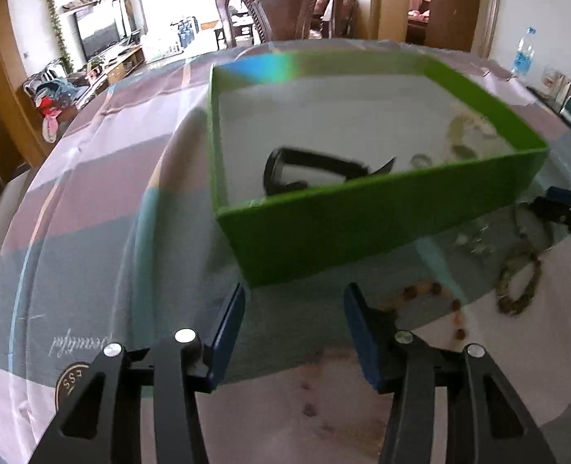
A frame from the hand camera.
I'd like the distance from the camera to the watch at [313, 166].
a) 19.4cm b) 38.2cm
Answer: a
Length of the straight line joining the surface at [381, 82] and the watch at [313, 166]?
a) 17.5cm b) 65.9cm c) 33.9cm
Answer: a
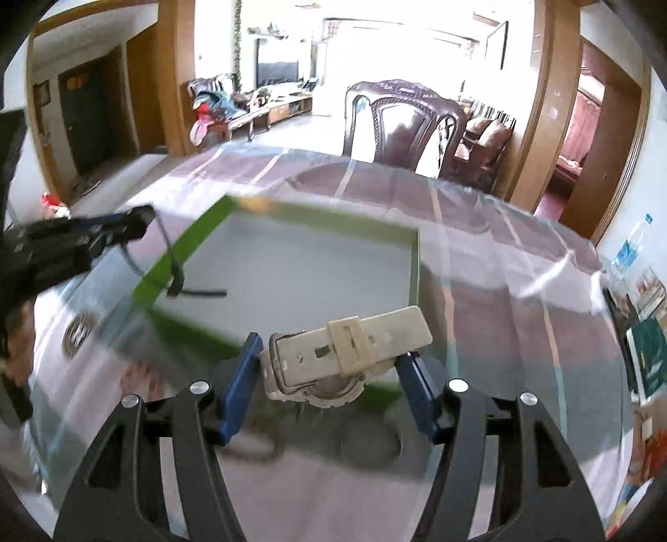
I'd like the distance from the camera to the surface at [279, 154].
a) 29.4cm b) 62.4cm c) 13.8cm d) 6.5cm
Answer: b
Length of the straight line joining the surface at [366, 56] and the white watch at [346, 350]?
a) 320.0cm b) 568.2cm c) 1009.0cm
Answer: b
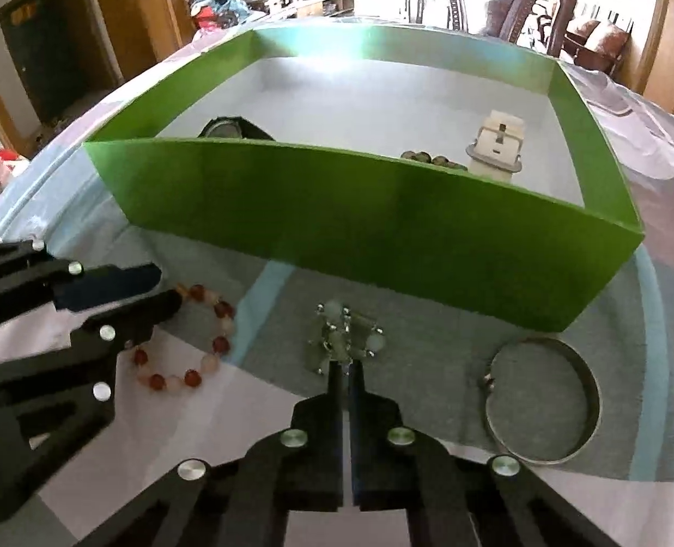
I'd like the distance from the camera to the white watch at [496, 145].
a) 12.8cm b) 52.7cm c) 26.0cm d) 107.0cm
Answer: a
Length of the straight line joining the green box at [379, 226] and the white watch at [496, 145]?
a) 3.2cm b) 6.7cm
Answer: b
